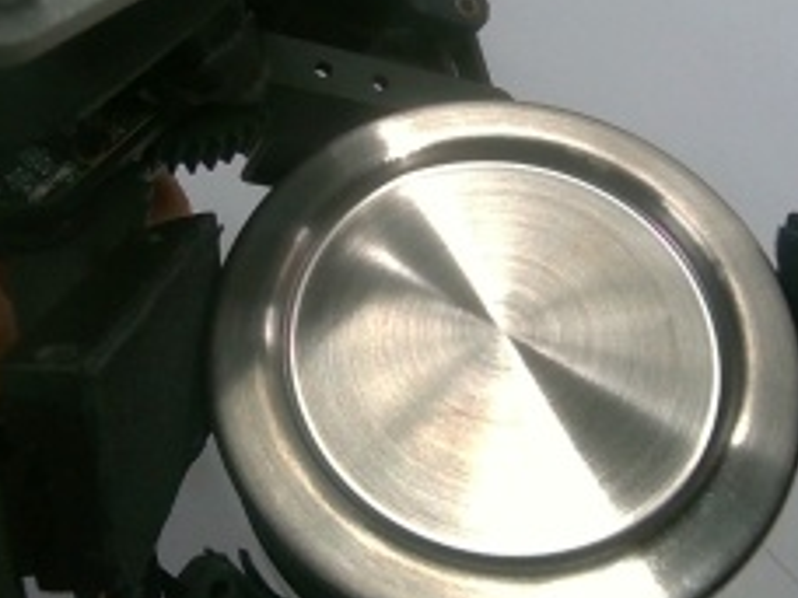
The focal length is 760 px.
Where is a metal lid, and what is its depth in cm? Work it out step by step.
Position in the image: (509, 372)
Edges: (215, 367), (796, 367)
Apparent size = 796 − 215 = 581 px
Actual size ≈ 6.5 cm
Distance = focal length × actual size / apparent size = 760 × 6.5 / 581 = 8.5 cm
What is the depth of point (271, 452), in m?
0.078
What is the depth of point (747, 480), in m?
0.081
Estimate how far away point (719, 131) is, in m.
0.324
